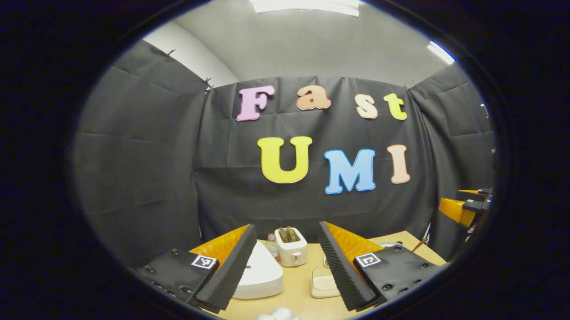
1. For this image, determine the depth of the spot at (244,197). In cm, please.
91.4 centimeters
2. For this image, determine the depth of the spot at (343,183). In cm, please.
85.1 centimeters
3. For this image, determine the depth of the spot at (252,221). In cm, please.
89.4 centimeters
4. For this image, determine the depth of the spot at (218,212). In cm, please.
91.2 centimeters
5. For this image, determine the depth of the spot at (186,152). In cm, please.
87.9 centimeters
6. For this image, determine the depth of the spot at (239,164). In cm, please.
93.7 centimeters
